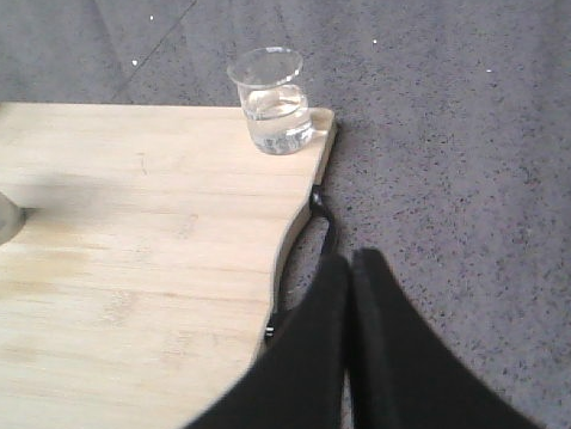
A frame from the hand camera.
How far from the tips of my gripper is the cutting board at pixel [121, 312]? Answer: ~236 mm.
